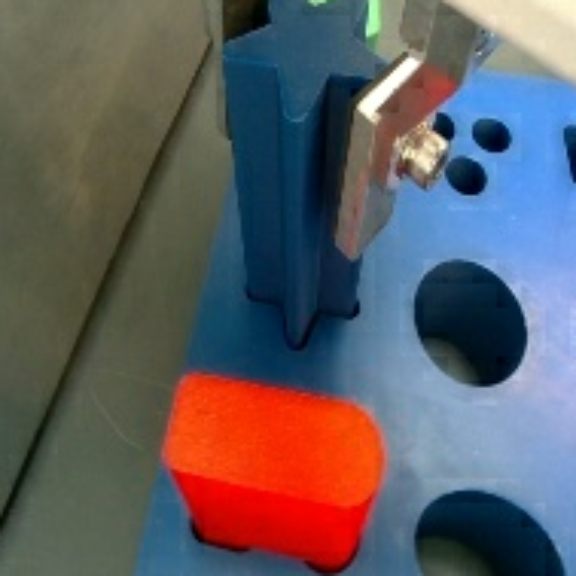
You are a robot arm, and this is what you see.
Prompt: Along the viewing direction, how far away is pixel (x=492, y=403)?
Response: About 171 millimeters.

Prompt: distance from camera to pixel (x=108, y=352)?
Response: About 242 millimeters.

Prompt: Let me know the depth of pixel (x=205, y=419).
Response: About 115 millimeters.

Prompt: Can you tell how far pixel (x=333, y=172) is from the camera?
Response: About 135 millimeters.

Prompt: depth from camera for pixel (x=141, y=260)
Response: About 266 millimeters.

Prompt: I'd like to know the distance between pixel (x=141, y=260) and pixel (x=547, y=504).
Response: About 208 millimeters.

